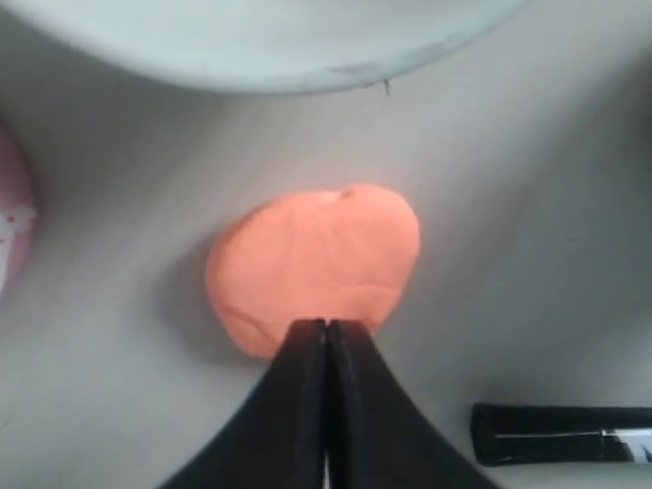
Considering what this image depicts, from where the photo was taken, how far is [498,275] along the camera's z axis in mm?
172

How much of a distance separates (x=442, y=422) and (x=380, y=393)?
0.101 meters

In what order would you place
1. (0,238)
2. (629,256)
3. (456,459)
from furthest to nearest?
(629,256) > (0,238) > (456,459)

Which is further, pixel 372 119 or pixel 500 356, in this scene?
pixel 500 356

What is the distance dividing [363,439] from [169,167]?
94mm

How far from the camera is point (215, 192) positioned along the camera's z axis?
0.512 ft

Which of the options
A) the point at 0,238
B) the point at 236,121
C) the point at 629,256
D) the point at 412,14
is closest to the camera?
the point at 412,14

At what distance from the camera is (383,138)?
0.157m

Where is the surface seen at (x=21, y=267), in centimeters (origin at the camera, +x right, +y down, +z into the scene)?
(-7.4, 0.5, 15.6)

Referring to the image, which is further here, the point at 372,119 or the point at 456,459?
the point at 372,119

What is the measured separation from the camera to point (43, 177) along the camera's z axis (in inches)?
5.91

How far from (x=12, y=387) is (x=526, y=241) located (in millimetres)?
138

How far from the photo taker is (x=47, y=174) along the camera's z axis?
0.493 feet

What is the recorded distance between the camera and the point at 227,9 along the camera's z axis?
11.2 cm

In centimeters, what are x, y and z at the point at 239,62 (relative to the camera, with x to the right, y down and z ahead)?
(-1.3, -2.8, 9.5)

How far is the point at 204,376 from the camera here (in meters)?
0.172

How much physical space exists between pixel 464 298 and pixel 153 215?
0.084 m

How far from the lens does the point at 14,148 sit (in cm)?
14.3

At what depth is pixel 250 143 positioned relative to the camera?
0.503 feet

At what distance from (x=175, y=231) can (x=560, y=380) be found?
0.114 metres

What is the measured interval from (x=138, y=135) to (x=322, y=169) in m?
0.045

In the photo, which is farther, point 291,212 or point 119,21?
point 291,212

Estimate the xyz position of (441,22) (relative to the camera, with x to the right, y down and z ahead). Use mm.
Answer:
(18, -35, 99)
